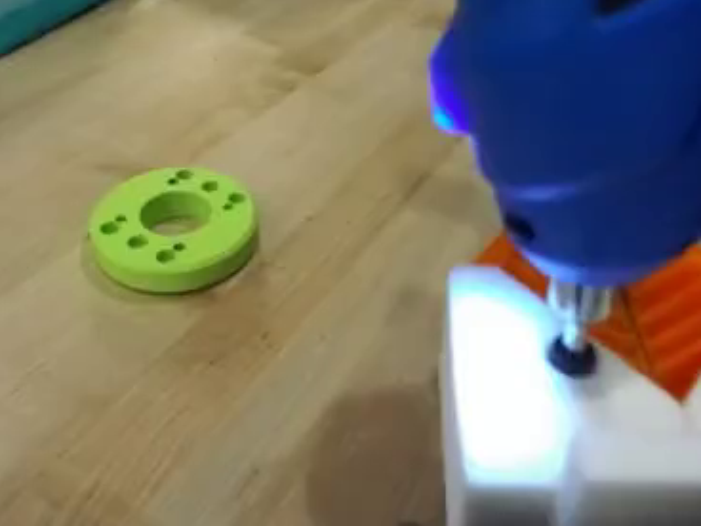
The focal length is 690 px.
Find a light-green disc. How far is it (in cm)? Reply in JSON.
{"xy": [191, 201], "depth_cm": 40.2}
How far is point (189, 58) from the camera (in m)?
0.562
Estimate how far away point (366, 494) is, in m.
0.293
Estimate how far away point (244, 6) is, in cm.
64.7
